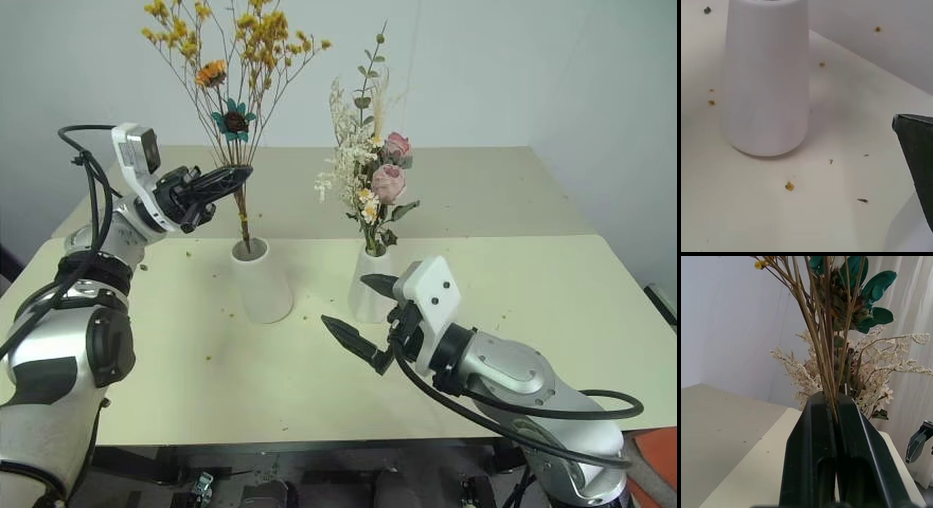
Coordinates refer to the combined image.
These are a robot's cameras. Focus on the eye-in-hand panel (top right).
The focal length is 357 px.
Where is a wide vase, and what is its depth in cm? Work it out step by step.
Pixel: (766, 69)
Opposite edges: (724, 66), (808, 66)
Size in the image = 808 - 724 = 84 px
Physical size: about 6.5 cm
Distance = focal length * physical size / size in the image = 357 * 6.5 / 84 = 27.6 cm
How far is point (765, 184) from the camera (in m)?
0.282
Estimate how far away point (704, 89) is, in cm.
37.9
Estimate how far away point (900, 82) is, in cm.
40.0
